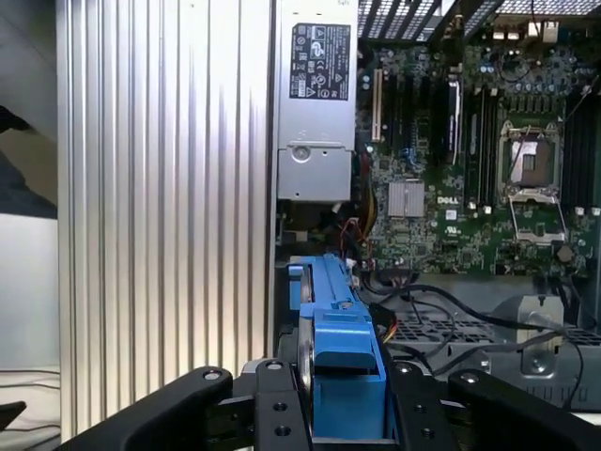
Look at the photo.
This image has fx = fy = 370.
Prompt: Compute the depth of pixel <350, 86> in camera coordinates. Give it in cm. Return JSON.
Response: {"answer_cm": 32.3}

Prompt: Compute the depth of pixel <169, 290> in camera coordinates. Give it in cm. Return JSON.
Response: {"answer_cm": 50.8}

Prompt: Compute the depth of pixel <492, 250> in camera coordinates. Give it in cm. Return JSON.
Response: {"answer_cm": 47.6}

